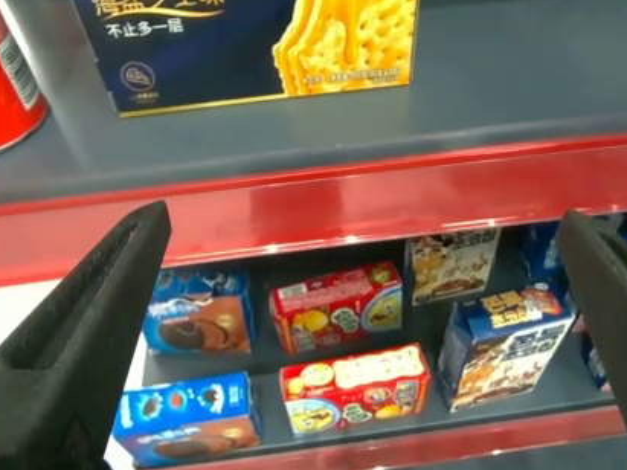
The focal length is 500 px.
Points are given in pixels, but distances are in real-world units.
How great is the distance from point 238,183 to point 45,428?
0.160 meters

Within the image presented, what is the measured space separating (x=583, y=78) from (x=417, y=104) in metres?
0.090

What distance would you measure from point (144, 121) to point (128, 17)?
1.95 inches

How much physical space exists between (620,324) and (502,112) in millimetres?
165

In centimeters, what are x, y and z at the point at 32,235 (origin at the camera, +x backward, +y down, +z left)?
(-22.5, 0.0, 12.6)

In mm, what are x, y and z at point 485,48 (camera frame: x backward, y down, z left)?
(-281, -105, -97)

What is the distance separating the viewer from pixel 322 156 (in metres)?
0.229

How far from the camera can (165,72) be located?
241mm

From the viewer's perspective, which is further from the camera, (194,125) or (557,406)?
(557,406)

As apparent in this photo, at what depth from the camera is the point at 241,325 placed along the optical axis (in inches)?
21.74

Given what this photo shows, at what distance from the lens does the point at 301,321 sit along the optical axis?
1.758 feet

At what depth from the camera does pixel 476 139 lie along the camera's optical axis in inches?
9.09

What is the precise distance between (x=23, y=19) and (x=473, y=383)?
0.474m

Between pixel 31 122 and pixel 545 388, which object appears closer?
pixel 31 122

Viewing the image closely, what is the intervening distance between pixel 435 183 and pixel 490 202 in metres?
0.030

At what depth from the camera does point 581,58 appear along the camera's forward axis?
0.269m

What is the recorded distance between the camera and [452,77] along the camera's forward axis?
26.3 centimetres

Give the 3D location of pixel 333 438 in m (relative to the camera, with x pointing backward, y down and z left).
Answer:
(-0.501, 0.209, -0.021)

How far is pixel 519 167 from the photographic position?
23.0cm

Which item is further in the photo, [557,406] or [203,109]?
[557,406]

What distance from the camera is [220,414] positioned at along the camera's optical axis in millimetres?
450
